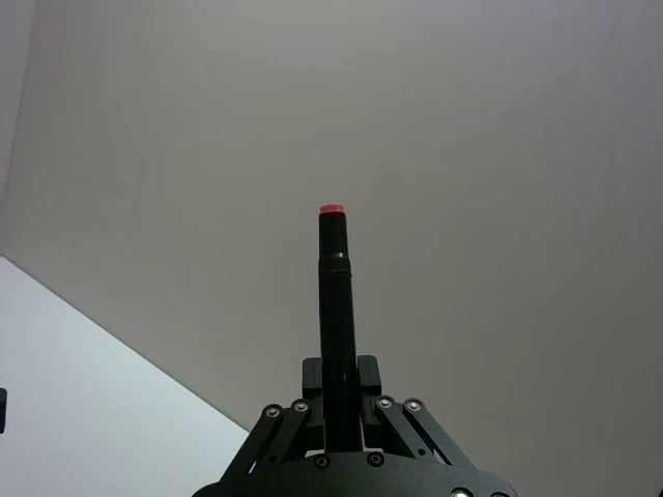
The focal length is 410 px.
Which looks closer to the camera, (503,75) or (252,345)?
(503,75)

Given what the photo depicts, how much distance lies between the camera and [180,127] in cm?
51.5

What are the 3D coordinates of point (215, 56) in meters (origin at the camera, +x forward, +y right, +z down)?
(0.486, -0.135, -0.231)

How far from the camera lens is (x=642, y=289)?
0.31 m

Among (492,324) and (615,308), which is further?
(492,324)

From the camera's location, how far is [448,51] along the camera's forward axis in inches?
14.68

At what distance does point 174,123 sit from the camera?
519 millimetres

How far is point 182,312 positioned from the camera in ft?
1.77

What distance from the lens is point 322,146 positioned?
437 millimetres

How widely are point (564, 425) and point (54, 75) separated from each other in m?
0.79

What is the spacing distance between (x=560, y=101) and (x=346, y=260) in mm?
281

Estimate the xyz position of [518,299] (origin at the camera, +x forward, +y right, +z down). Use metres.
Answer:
(0.356, 0.166, 0.044)

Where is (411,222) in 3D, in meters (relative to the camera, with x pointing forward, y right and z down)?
(0.398, 0.081, -0.026)

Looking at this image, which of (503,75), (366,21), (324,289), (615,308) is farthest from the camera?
(366,21)

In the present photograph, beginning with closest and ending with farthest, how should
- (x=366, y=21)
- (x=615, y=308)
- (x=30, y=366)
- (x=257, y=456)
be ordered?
(x=257, y=456) < (x=615, y=308) < (x=366, y=21) < (x=30, y=366)

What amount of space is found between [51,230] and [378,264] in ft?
1.78

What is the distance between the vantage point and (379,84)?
40.5 centimetres

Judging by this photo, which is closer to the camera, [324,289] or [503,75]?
[324,289]

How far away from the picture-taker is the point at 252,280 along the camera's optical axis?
1.605 ft

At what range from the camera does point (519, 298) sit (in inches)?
14.01

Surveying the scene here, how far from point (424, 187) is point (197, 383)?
1.256 feet

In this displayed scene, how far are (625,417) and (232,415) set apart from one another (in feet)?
1.35

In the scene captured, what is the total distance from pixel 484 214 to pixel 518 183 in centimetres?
3.8
